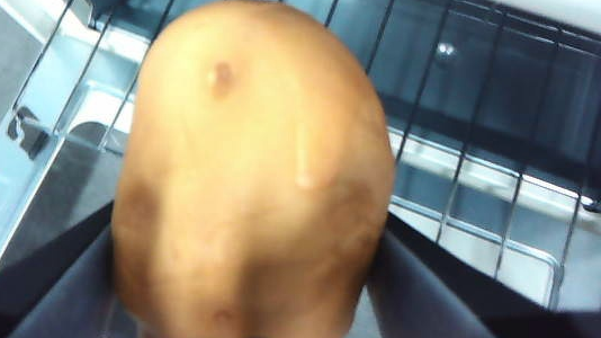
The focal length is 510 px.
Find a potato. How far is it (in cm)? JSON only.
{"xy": [253, 186], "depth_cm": 8.5}
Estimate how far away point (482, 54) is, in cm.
25.7
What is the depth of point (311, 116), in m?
0.087
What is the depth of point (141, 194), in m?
0.093
